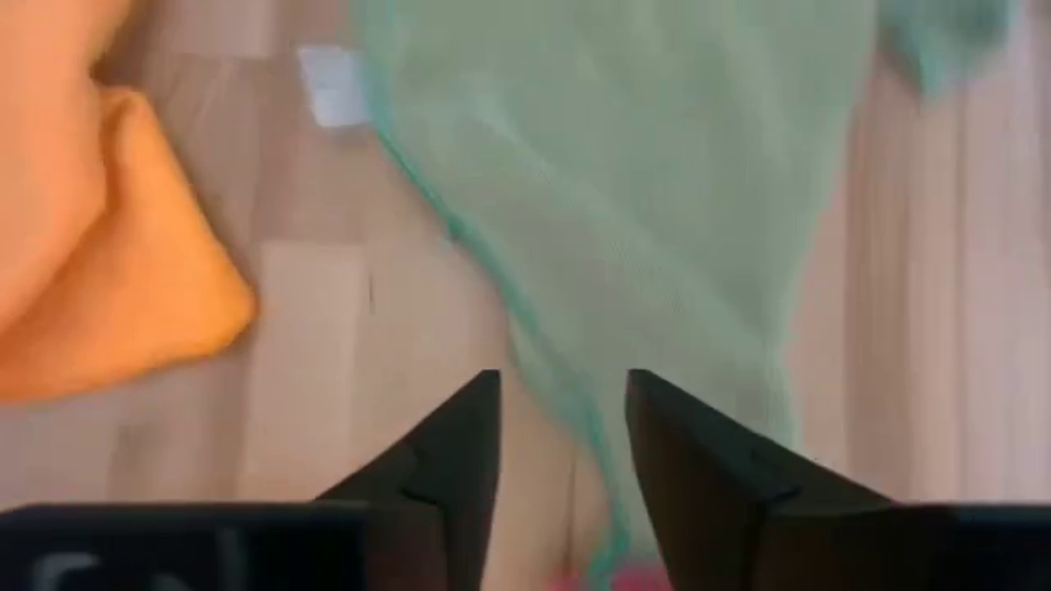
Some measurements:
How wide does the small white tag measure in centimeters?
That'd be about 2 cm.

Please estimate how far the small white tag at (330, 64) lies from the orange towel at (125, 296). Measure in centimeters.
About 12 cm.

Depth reading at the orange towel in centimeters?
It's roughly 20 cm from the lens.

